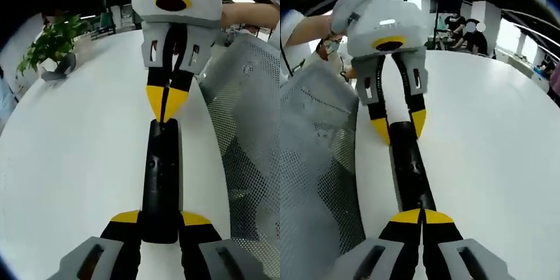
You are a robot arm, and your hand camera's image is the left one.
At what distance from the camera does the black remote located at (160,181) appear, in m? I'd estimate 0.122 metres.
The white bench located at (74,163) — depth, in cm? Maybe 17.6 centimetres.
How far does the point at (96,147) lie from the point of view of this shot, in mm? Its depth is about 184 millimetres.
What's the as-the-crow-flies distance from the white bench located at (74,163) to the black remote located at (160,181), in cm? Approximately 13.9 centimetres.
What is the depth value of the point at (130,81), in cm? Around 26.5 centimetres.
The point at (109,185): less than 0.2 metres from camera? yes
